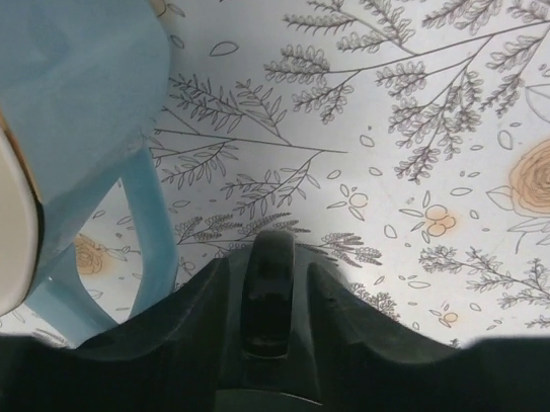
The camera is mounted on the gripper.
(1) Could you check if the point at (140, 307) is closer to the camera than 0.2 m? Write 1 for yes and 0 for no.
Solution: 1
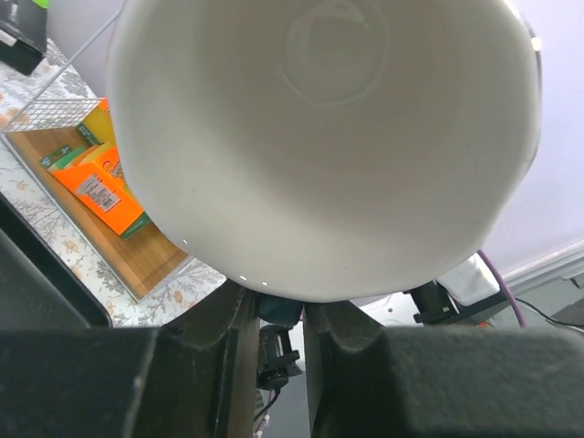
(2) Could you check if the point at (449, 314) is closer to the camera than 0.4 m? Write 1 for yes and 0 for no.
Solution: 0
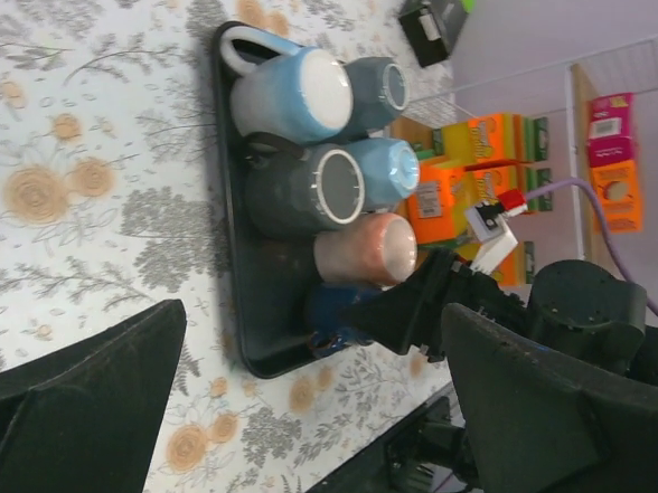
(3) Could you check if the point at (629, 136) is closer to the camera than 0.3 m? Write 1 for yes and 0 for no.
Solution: 0
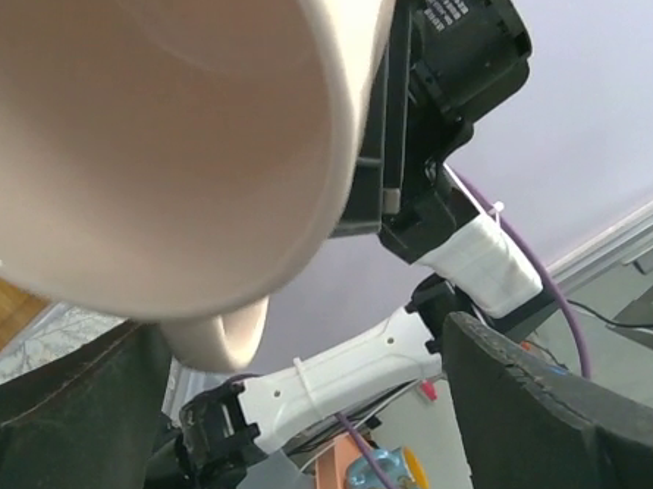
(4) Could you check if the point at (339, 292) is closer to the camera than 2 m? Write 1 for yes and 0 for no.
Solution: 1
